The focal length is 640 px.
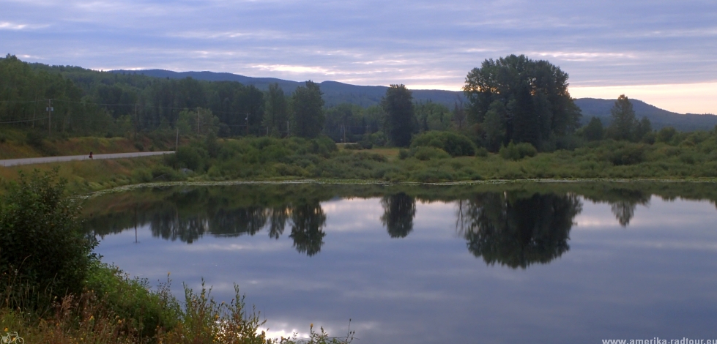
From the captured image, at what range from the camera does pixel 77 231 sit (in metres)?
9.04

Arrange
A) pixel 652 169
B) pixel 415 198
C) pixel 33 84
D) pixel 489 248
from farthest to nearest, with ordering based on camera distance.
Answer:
1. pixel 33 84
2. pixel 652 169
3. pixel 415 198
4. pixel 489 248

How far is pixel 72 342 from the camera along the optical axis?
5553mm

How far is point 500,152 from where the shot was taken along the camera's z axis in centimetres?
5045

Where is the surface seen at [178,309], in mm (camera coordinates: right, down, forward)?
(-2509, 1913, 8869)

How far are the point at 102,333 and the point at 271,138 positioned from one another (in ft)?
147

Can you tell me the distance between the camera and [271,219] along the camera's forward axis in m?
22.7

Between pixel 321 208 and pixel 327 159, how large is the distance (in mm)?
20267

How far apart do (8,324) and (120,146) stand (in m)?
48.4

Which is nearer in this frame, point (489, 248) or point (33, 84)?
point (489, 248)

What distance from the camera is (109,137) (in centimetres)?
5426

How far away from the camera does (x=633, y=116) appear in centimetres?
6308

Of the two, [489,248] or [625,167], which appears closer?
[489,248]

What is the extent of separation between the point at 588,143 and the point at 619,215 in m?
33.9

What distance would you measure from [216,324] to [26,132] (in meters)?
42.0

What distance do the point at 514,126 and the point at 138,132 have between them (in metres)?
35.1

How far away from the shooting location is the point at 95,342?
5.92m

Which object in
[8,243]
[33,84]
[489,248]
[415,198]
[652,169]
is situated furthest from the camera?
[33,84]

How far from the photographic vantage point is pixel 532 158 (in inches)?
1869

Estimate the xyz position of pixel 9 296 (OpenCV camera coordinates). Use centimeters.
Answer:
(-396, 142, 724)

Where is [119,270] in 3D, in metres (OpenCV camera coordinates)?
(-4.41, 1.82, 11.74)

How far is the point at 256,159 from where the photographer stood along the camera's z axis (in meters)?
43.7
